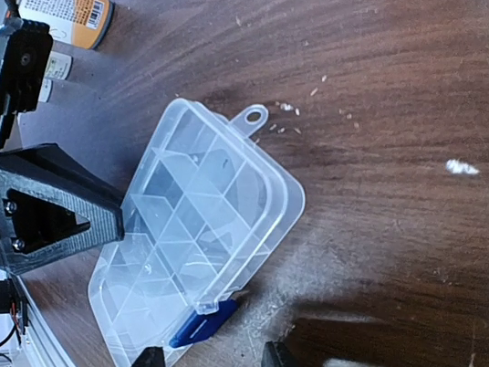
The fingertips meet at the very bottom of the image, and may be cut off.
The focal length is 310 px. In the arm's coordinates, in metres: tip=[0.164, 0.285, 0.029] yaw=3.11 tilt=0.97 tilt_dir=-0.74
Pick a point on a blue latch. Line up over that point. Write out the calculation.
Blue latch: at (201, 327)
Going straight down, the gripper lands at: (252, 344)
Gap right in the image: about -0.014 m
Gap up in the image: about 0.007 m
Image right, in the arm's axes = (cos(yaw), sin(yaw)) = (cos(3.11), sin(3.11)) = (-1.000, 0.032)
Image up, in the arm's axes = (-sin(yaw), cos(yaw)) = (-0.032, -1.000)
Move = gap right * image right + gap up * image up = -0.014 * (-1.000, 0.032) + 0.007 * (-0.032, -1.000) = (0.014, -0.007) m
Goal = tip + move = (0.164, 0.285) + (0.014, -0.007) = (0.178, 0.278) m
Length of the move = sqrt(0.014^2 + (-0.007)^2) = 0.016 m
Lined up already (within 0.02 m)? 0.016 < 0.02, so yes
